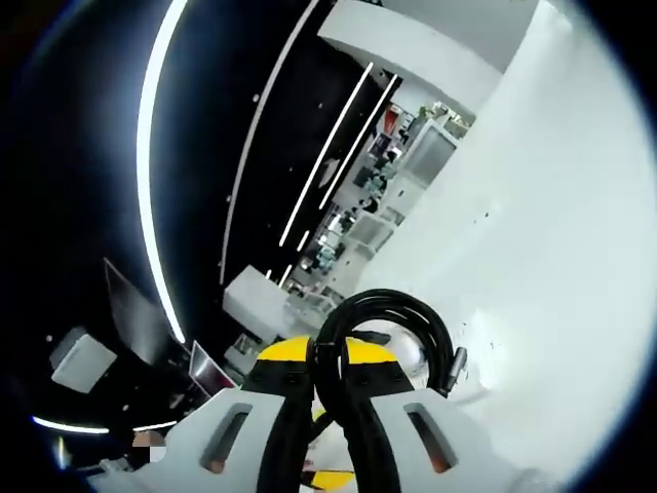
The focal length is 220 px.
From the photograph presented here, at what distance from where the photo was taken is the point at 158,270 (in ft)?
7.088

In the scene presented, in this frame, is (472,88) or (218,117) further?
(218,117)

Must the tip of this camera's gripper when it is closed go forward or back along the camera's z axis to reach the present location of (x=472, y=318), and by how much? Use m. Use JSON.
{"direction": "forward", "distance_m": 0.086}

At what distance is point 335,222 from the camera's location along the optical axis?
5224mm

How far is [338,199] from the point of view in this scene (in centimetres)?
530.3

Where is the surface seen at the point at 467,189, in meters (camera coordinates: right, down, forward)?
(0.342, -0.136, 0.435)

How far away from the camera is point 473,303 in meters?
0.229

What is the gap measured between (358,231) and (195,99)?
238.2 cm

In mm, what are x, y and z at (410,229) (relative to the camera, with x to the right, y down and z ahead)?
(302, -57, 749)

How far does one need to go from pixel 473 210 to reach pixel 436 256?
5.00 inches

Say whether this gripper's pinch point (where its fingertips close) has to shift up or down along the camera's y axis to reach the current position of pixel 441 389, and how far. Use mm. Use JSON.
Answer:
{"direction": "down", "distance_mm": 30}

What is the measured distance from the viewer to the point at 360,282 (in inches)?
37.94

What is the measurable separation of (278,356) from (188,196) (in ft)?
9.834

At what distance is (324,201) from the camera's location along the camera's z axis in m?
5.317

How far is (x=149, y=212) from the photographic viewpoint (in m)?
1.597

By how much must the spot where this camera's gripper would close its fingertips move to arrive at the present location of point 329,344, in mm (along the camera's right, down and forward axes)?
(-10, -3, -23)

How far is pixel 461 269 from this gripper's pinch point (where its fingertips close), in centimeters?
27.1

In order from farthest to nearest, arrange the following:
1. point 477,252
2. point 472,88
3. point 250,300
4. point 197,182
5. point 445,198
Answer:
point 250,300 > point 197,182 > point 472,88 > point 445,198 > point 477,252

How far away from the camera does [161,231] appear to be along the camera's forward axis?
2.249 meters

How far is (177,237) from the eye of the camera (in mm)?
2574

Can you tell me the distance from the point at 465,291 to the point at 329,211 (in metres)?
5.188

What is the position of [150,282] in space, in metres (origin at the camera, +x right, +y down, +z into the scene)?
(-2.505, 0.536, 2.284)

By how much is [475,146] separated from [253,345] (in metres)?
6.016

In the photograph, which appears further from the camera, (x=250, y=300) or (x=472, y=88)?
(x=250, y=300)

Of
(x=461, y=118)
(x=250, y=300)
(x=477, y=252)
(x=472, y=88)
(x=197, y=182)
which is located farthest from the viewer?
(x=250, y=300)

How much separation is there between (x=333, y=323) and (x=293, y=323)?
465.8cm

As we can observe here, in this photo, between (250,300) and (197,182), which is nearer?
(197,182)
